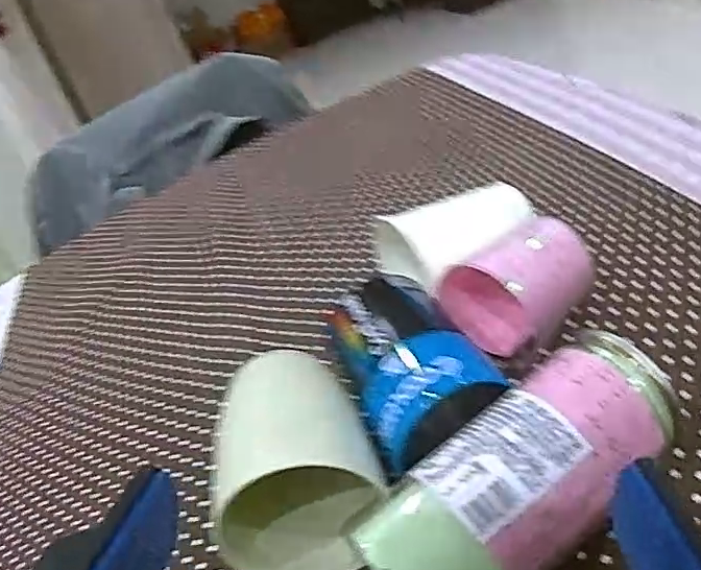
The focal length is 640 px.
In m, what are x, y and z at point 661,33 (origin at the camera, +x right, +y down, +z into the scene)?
(1.396, -1.155, 2.512)

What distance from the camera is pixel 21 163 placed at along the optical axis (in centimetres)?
216.5

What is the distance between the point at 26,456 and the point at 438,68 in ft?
2.167

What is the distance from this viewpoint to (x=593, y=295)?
36.2cm

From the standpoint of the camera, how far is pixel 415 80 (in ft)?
2.563

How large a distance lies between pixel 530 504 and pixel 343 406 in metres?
0.108

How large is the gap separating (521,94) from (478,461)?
508 mm

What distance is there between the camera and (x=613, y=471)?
219 mm

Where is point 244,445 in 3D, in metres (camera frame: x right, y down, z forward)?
(-0.046, 0.069, 0.268)

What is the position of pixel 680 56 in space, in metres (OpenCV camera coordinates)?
(1.335, -0.946, 2.258)

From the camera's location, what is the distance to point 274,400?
0.950ft

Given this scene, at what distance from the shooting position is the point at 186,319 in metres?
0.520

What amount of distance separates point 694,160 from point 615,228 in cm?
10.4

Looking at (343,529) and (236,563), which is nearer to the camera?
(236,563)

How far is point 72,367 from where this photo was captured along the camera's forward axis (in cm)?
53.5

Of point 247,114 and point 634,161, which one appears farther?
point 247,114

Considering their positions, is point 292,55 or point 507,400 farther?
point 292,55

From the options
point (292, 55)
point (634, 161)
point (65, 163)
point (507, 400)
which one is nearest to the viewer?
point (507, 400)

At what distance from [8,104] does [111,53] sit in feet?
5.026

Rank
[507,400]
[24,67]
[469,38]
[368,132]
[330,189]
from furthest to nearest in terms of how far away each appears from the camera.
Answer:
[469,38]
[24,67]
[368,132]
[330,189]
[507,400]

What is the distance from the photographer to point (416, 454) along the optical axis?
0.270 m

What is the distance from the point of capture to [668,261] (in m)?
0.357

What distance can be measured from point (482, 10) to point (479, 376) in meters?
3.877
